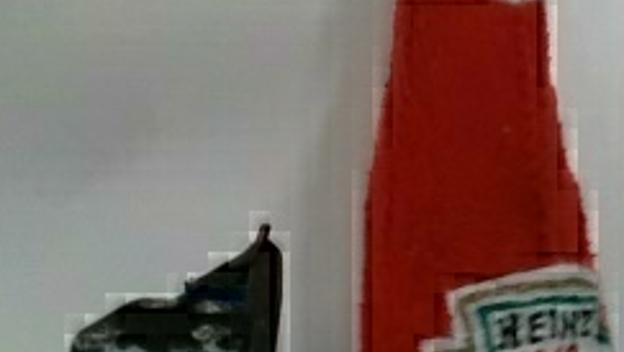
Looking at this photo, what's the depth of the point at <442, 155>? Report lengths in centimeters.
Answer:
Estimated at 17.5 cm.
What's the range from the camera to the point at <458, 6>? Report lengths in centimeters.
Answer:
The depth is 18.0 cm.
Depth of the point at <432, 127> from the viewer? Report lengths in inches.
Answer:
The depth is 6.9 in.
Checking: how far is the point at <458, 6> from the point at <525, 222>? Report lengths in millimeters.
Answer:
My estimate is 51 mm.
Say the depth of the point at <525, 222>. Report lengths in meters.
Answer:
Maybe 0.170 m.
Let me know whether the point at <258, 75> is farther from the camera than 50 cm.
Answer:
Nope.
